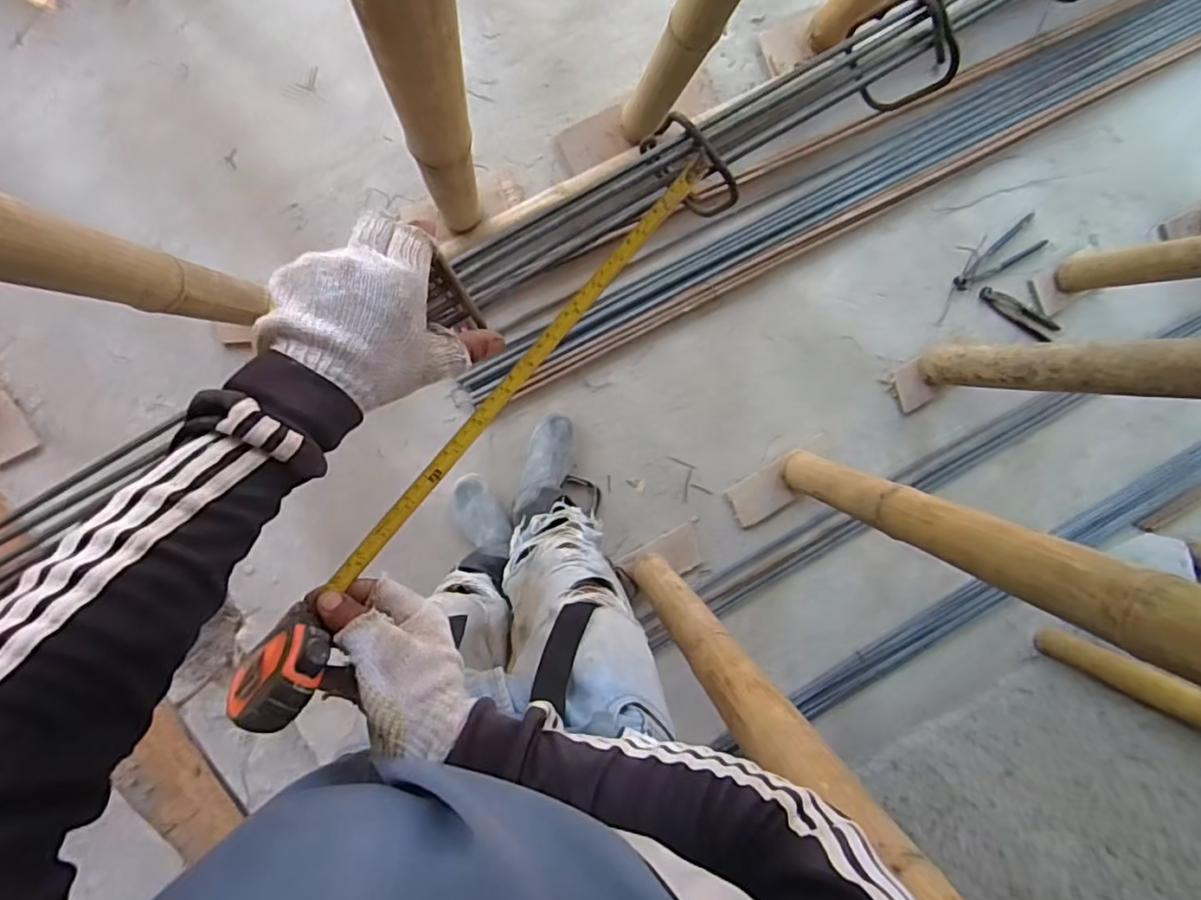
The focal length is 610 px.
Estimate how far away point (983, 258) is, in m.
1.387
